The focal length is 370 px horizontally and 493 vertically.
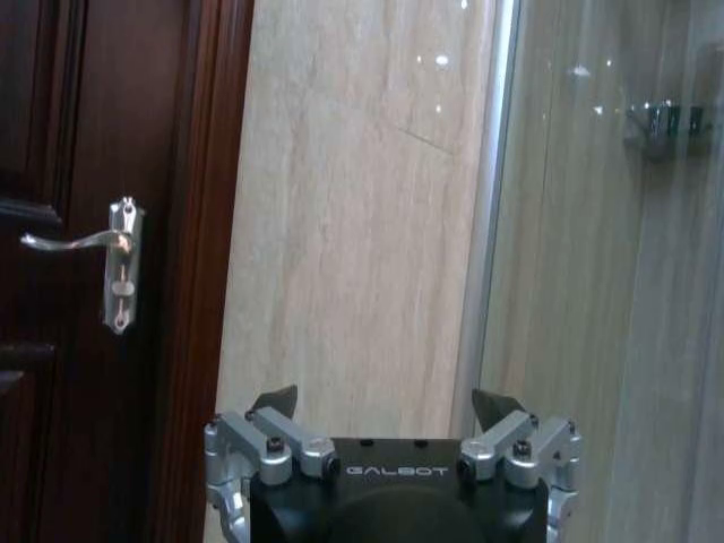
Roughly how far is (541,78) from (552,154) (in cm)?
12.7

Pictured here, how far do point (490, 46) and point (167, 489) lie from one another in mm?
837

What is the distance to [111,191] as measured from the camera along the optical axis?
51.7 cm

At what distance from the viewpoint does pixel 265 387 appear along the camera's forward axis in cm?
55.8

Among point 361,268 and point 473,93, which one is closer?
point 361,268

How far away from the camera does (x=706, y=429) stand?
491 millimetres

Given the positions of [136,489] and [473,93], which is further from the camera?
[473,93]

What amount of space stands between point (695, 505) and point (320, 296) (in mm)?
556

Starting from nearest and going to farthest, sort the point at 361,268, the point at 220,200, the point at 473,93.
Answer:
1. the point at 220,200
2. the point at 361,268
3. the point at 473,93

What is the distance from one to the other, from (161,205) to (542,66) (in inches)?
28.52

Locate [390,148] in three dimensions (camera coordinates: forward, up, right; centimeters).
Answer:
(65.9, 16.6, 4.0)

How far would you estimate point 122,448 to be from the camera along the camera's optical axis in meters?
0.542

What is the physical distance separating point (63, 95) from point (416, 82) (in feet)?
1.765

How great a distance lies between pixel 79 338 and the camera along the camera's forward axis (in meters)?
0.509

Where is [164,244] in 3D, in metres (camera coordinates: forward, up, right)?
(0.531, 0.030, -0.296)

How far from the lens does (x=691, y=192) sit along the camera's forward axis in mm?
563

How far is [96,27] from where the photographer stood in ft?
1.633

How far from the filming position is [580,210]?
67.9cm

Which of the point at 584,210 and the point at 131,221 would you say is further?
the point at 584,210

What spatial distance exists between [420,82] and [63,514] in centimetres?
75.9

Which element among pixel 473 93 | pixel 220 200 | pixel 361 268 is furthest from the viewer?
pixel 473 93

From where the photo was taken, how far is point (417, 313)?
2.342 ft

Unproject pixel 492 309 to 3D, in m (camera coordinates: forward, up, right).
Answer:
(0.757, -0.057, 0.255)
